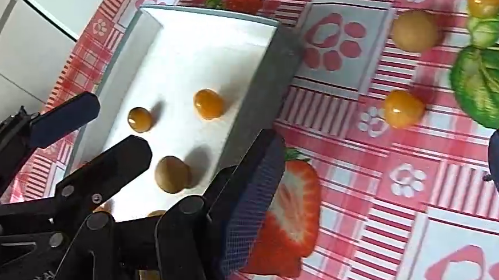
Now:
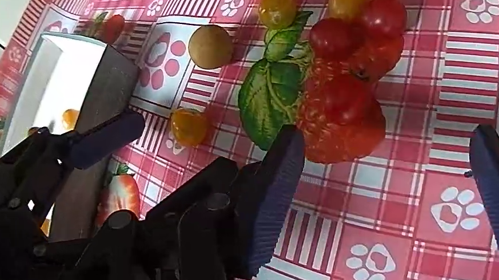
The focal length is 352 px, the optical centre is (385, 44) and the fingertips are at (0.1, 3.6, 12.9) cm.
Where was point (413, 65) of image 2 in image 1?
out of view
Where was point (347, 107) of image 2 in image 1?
out of view
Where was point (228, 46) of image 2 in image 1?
[434, 31]
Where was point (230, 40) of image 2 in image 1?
[434, 26]
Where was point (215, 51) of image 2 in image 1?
[429, 35]
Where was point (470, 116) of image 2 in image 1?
out of view
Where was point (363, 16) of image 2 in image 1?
out of view
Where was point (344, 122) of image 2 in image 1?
out of view
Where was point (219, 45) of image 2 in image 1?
[432, 30]
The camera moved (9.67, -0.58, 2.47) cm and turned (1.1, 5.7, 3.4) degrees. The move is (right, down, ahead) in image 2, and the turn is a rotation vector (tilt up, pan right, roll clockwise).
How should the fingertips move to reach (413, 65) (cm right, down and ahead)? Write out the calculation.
Same point in image 1: out of view, so can't triangulate
Estimated depth ≈ 16.0 cm
Right of the camera = (x - centre x) · depth / focal length = (413 - 385) · 16.0 / 352 = 1.3 cm
Down from the camera = (y - centre y) · depth / focal length = (65 - 44) · 16.0 / 352 = 1.0 cm
From the fingertips = (right, down, depth) - fingertips = (1.3, 1.0, 16.0) - (0.1, 3.6, 12.9) = (1.2, -2.6, 3.1) cm
Between the fingers? no
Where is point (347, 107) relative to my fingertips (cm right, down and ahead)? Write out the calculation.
Same point in image 1: out of view, so can't triangulate
Estimated depth ≈ 14.2 cm
Right of the camera = (x - centre x) · depth / focal length = (347 - 385) · 14.2 / 352 = -1.5 cm
Down from the camera = (y - centre y) · depth / focal length = (107 - 44) · 14.2 / 352 = 2.5 cm
From the fingertips = (right, down, depth) - fingertips = (-1.5, 2.5, 14.2) - (0.1, 3.6, 12.9) = (-1.6, -1.1, 1.3) cm
Between the fingers? no
